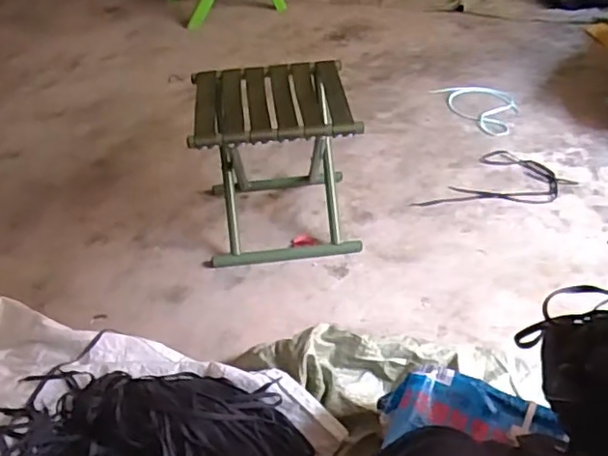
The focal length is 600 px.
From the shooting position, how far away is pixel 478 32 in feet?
6.74

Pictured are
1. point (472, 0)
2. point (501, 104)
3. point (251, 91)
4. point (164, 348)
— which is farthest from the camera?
point (472, 0)

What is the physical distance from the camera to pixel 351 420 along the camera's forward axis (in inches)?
34.34

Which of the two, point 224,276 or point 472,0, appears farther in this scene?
point 472,0

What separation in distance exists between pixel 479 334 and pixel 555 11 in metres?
1.62

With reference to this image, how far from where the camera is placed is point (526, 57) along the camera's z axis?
1873 mm

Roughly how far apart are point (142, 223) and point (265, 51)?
38.26 inches

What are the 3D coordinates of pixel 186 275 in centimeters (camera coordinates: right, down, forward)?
(-24.0, 9.8, 121.7)

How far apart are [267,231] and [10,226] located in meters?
0.61

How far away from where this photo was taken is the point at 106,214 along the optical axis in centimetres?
136.5

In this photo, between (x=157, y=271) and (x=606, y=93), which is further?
(x=606, y=93)

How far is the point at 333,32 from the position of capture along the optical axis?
2136 millimetres

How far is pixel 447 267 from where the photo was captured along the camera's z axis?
117.9 centimetres

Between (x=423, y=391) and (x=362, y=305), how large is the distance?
392mm

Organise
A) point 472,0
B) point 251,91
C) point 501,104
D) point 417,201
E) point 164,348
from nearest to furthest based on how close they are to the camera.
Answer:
point 164,348
point 251,91
point 417,201
point 501,104
point 472,0

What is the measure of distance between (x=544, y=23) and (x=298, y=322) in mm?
1592

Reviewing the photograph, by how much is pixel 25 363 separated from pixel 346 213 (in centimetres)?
70.6

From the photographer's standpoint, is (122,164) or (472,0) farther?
(472,0)

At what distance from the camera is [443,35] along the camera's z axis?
2.06 meters

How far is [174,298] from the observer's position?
46.31 inches

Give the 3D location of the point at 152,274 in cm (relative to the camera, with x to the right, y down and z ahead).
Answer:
(-31.0, 9.6, 122.0)

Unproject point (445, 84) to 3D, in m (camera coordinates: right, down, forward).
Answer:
(0.418, -0.424, 1.760)

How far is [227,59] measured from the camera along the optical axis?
6.737 feet
